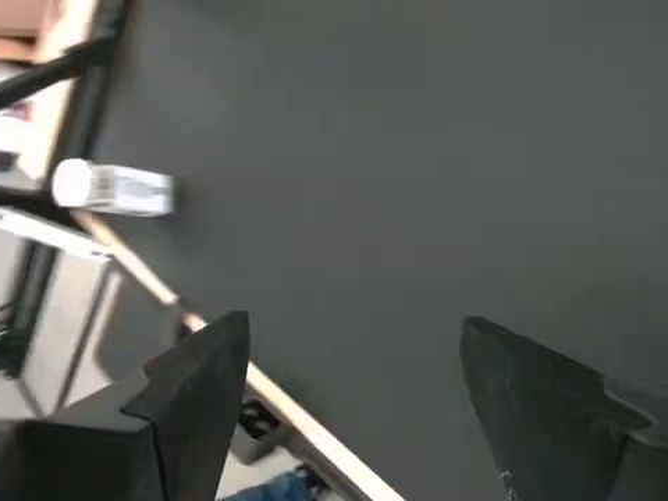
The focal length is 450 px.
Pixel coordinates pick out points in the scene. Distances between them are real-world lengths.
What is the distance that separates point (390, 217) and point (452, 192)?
0.052 m

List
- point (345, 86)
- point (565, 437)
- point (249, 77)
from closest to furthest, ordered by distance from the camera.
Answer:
1. point (565, 437)
2. point (345, 86)
3. point (249, 77)

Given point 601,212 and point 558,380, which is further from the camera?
point 601,212

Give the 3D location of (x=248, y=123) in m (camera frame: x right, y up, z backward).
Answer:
(-0.084, 0.125, -0.441)

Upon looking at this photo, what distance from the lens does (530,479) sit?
80 millimetres

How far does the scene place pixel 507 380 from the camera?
87mm

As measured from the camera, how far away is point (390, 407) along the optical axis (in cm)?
35.3

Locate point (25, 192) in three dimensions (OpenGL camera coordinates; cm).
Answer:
(-39.6, 7.4, -56.1)

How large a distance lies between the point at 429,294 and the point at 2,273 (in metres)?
2.864

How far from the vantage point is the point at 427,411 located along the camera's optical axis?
337 mm

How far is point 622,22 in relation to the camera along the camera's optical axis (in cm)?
28.2

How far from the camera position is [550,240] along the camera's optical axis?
0.299 meters

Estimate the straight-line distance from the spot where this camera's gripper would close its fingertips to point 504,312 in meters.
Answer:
0.231

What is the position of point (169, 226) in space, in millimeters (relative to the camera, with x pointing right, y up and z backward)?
(-185, 27, -497)

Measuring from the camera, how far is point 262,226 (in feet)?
1.400

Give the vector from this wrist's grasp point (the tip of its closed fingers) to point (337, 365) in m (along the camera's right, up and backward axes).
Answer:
(-0.004, -0.077, -0.269)

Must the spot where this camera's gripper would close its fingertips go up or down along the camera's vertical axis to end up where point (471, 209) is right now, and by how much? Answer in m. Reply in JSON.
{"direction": "up", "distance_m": 0.048}

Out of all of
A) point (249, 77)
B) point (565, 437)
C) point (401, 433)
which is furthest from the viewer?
point (249, 77)

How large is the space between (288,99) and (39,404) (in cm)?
246.6

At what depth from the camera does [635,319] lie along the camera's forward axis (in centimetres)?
27.3

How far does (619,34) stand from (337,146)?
0.206m

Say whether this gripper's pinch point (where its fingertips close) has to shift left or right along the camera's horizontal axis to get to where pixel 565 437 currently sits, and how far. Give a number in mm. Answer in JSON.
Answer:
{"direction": "right", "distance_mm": 30}

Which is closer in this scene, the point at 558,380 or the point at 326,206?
the point at 558,380

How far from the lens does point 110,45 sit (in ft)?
1.804

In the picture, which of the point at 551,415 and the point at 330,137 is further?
the point at 330,137

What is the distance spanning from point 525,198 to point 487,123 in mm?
60

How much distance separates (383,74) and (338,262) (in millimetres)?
157
